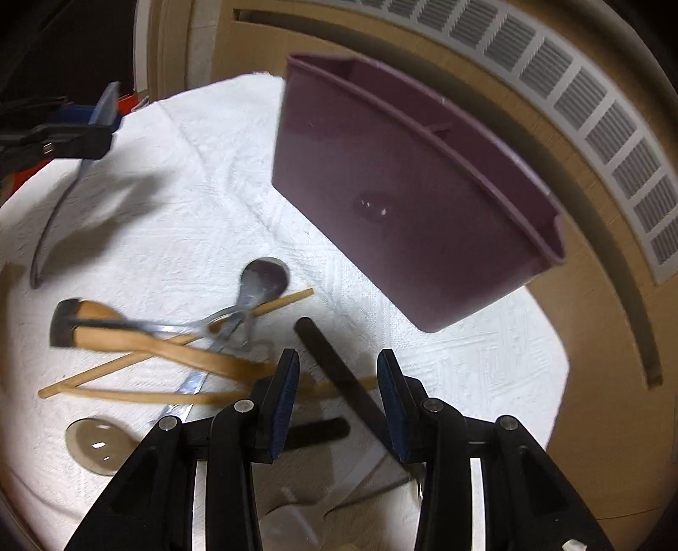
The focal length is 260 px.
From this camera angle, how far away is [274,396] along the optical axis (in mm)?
82

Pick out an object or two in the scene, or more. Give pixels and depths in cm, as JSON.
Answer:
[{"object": "black stick", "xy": [334, 369], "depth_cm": 14.0}]

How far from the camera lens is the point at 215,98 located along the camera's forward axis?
0.778ft

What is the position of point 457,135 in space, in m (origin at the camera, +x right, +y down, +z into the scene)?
(0.080, -0.101, 0.139)

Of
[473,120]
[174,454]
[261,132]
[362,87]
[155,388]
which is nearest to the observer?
[174,454]

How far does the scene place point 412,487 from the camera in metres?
0.12

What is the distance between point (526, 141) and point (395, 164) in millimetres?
168

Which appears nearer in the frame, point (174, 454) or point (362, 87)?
point (174, 454)

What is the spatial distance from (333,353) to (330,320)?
0.065 feet

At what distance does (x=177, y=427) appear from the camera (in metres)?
0.06

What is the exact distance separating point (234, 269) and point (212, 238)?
1.14 inches

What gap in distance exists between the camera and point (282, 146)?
0.506ft

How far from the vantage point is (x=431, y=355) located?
6.32 inches

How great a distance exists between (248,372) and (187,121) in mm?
264

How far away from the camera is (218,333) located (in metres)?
0.13

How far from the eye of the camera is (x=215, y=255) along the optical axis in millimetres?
150

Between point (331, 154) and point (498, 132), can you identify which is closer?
point (331, 154)

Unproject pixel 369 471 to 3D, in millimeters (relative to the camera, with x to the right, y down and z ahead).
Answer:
(17, 101, 117)
